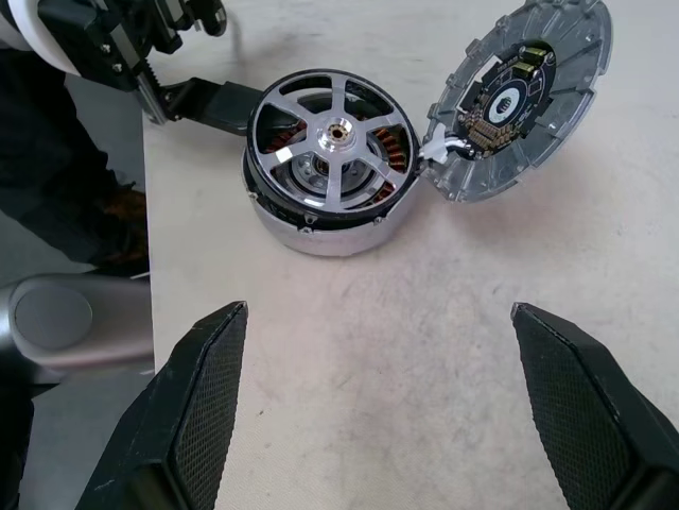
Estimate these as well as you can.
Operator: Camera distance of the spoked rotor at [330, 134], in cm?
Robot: 20.1
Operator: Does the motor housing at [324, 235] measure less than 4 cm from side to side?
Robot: nope
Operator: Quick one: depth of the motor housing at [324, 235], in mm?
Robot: 198
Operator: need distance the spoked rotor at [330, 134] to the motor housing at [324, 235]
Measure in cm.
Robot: 4.9
